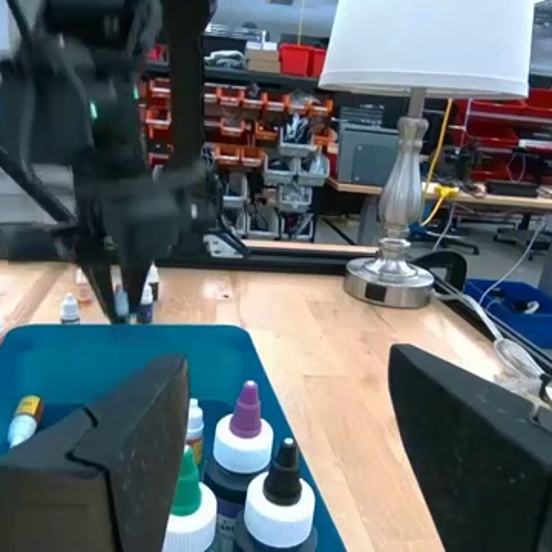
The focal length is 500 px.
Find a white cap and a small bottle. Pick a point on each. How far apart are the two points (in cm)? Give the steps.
White cap: pixel (279, 523), depth ≈ 18.9 cm
Small bottle: pixel (34, 411), depth ≈ 36.0 cm
Gap in the image plane ≈ 16.5 cm
Depth gap = 36.0 - 18.9 = 17.1 cm
Distance = √(gap in the image plane² + depth gap²) = √(16.5² + 17.1²) = 23.8 cm
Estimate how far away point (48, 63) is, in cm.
29.4
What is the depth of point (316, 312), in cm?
64.2
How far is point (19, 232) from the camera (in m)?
0.363
